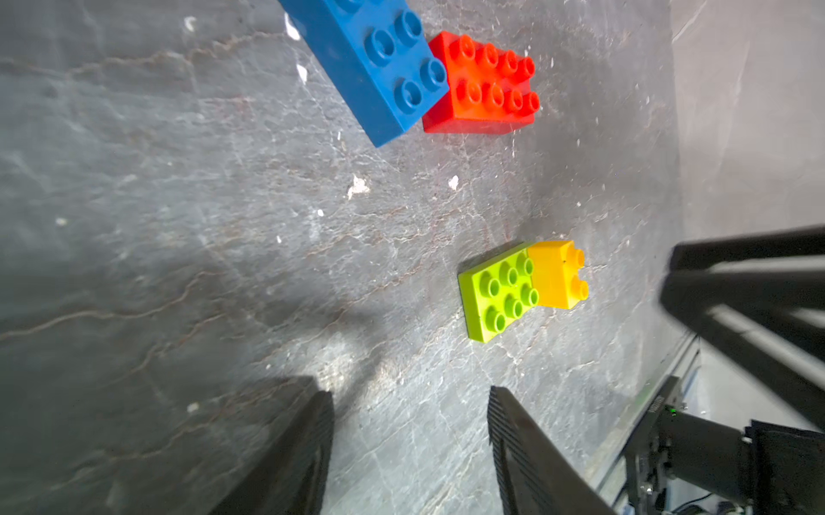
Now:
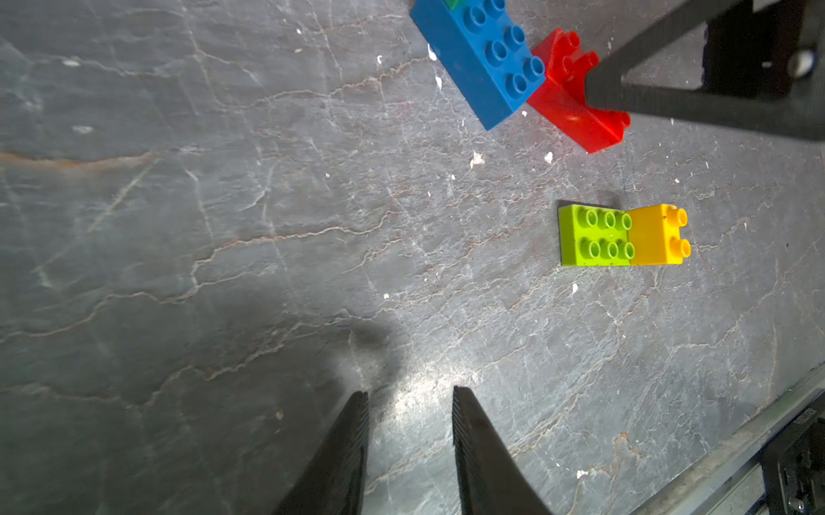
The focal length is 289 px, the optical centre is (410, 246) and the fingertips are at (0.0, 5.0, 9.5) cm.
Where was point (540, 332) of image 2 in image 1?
[433, 396]
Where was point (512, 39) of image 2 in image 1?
[404, 30]
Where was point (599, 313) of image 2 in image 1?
[499, 356]
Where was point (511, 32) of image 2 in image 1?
[403, 19]
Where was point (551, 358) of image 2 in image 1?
[444, 422]
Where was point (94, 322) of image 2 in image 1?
out of view
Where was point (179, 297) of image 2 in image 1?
out of view
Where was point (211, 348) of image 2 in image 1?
out of view
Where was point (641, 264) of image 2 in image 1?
[544, 304]
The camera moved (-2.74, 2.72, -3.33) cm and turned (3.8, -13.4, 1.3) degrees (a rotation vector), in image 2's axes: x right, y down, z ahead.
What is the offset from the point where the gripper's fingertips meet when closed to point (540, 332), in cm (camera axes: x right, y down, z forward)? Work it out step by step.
Match in image 1: (433, 396)
Lens distortion: small
Corrected for the turn = (433, 396) rotated by (-3.8, 13.4, -1.3) degrees = (510, 428)
Shift in y = 428 − 332 = 96 px
Pixels from centre = 428 − 246 = 182 px
Depth = (focal length × move down − pixels from centre × move ahead) ÷ shift = (289 × 2.72 − 182 × (-3.33)) ÷ 96 = (786.08 − (-606.06)) ÷ 96 = 1392.14 ÷ 96 = 14.5 cm
Right of the camera ≈ 6.5 cm
Down from the camera ≈ 4.1 cm
Offset = (right, down, depth) − fingertips = (6.5, 4.1, 14.5) − (0.0, 5.0, 9.5) = (6.5, -0.9, 5.0) cm
Would closing now pinch that exact spot? no
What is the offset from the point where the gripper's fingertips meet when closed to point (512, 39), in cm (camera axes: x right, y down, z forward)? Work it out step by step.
Match in image 1: (404, 30)
Lens distortion: small
Corrected for the turn = (404, 30) rotated by (-3.8, 13.4, -1.3) degrees = (467, 54)
Shift in x = 467 − 512 = -45 px
Pixels from centre = 467 − 410 = 57 px
Depth = (focal length × move right − pixels from centre × move ahead) ÷ shift = (289 × (-2.74) − 57 × (-3.33)) ÷ (-45) = (-791.86 − (-189.81)) ÷ (-45) = -602.05 ÷ (-45) = 13.4 cm
Right of the camera ≈ 4.7 cm
Down from the camera ≈ -9.0 cm
Offset = (right, down, depth) − fingertips = (4.7, -9.0, 13.4) − (0.0, 5.0, 9.5) = (4.7, -14.0, 3.9) cm
Would closing now pinch that exact spot? no
